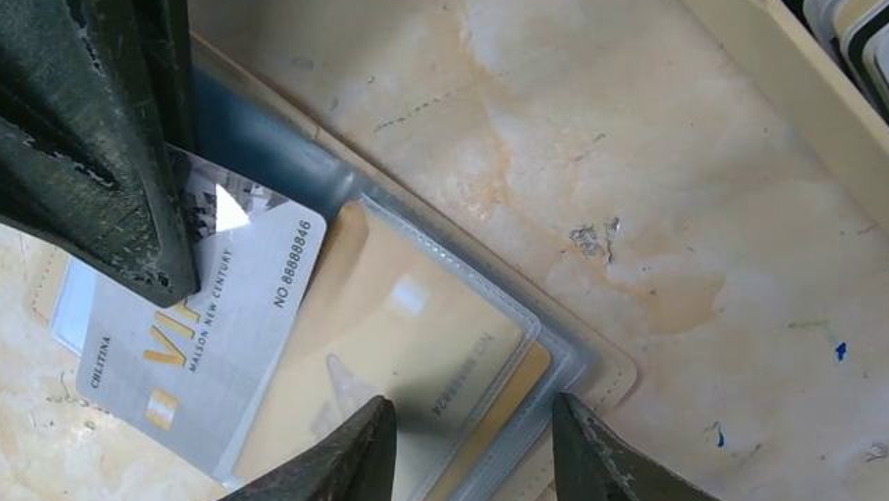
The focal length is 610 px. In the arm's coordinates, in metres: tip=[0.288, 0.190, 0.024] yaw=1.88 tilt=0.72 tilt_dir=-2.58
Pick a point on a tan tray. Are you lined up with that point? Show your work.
Tan tray: pixel (756, 30)
Spot straight below the gripper: (475, 406)
Error right in the picture ≈ 0.057 m
Error up in the picture ≈ 0.079 m
Picture right, in the arm's axes = (cos(yaw), sin(yaw)) = (cos(1.88), sin(1.88)) = (-0.304, 0.953)
Picture up, in the arm's axes = (-sin(yaw), cos(yaw)) = (-0.953, -0.304)
Move = error right × picture right + error up × picture up = 0.057 × (-0.304, 0.953) + 0.079 × (-0.953, -0.304) = (-0.093, 0.030) m
New position = tip + move = (0.288, 0.190) + (-0.093, 0.030) = (0.195, 0.220) m
Length of the move = √((-0.093)² + 0.030²) = 0.098 m
Lined up (within 0.02 m)? 0.098 ≥ 0.02, so no
